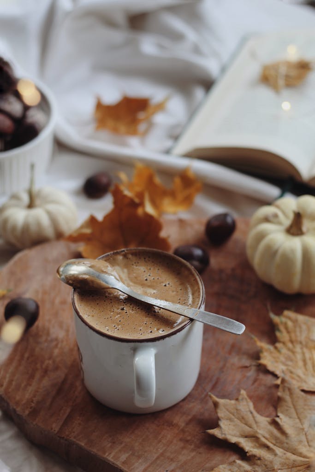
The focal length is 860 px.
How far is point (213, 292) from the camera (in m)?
0.670
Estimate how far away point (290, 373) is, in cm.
59.5
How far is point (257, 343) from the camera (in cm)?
61.5
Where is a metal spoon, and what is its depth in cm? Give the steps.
Pixel: (111, 280)
Endpoints: (60, 266), (244, 329)
Size in the image = √((244 − 60)² + (329 − 266)²) = 194 px
True size ≈ 12.7 cm
Depth = focal length × true size / size in the image = 860 × 12.7 / 194 = 56.3 cm
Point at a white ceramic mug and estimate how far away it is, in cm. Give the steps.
Pixel: (141, 363)
Endpoints: (83, 376), (201, 348)
Size in the image = √((201 − 83)² + (376 − 348)²) = 121 px
True size ≈ 7.7 cm
Depth = focal length × true size / size in the image = 860 × 7.7 / 121 = 54.7 cm
